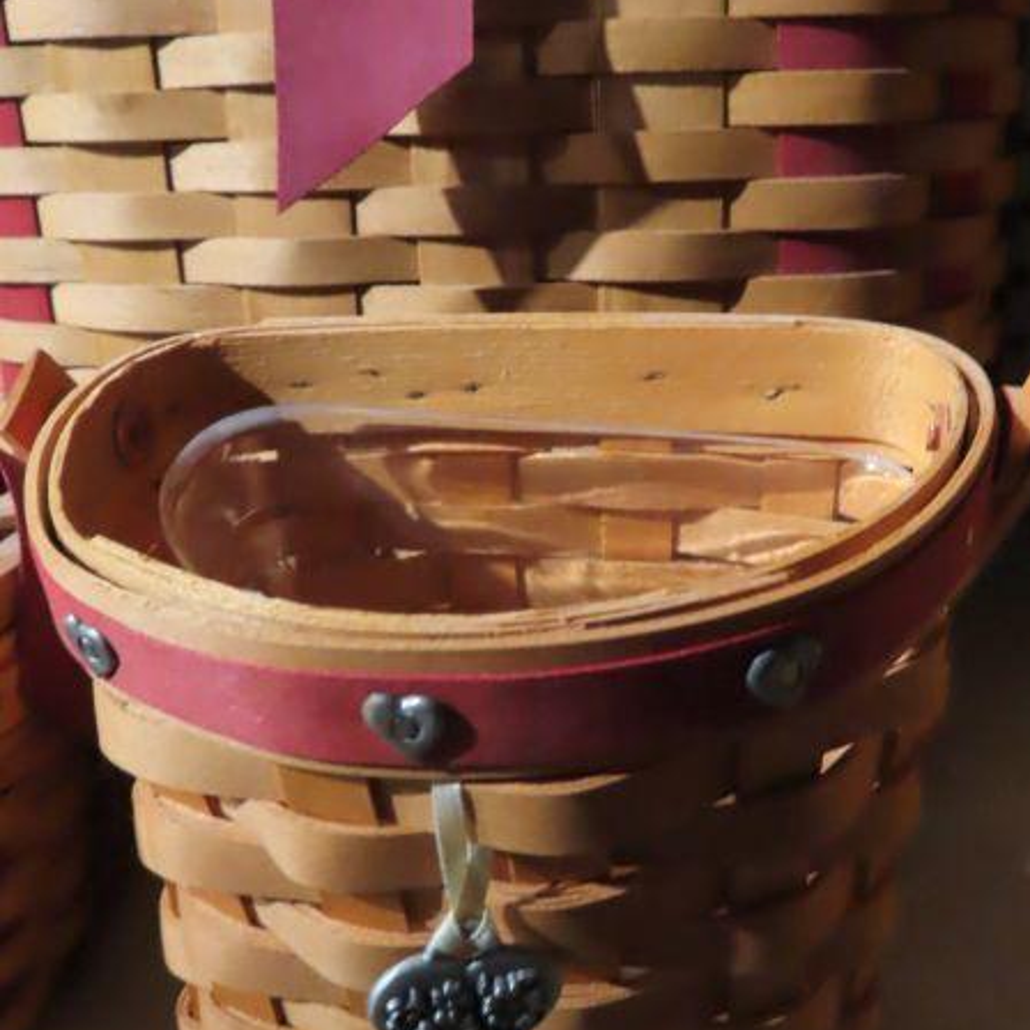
In this image, the depth of the woven basket rim seen at (463, 633) is roughly 30.5 cm.
From the lens, the metal heart charm seen at (463, 1005) is about 33.0 cm away.
The scene depth at the spot at (483, 966) is 32.9 cm.
Looking through the camera, the spot at (447, 504) is about 46.6 cm away.
The distance from the camera to the spot at (964, 886) comes out to 46.6 cm.
Taking depth into account, the woven basket rim seen at (463, 633) and the metal heart charm seen at (463, 1005) are 6.7 cm apart.
The spot at (950, 49) has a depth from the camera of 42.7 cm.
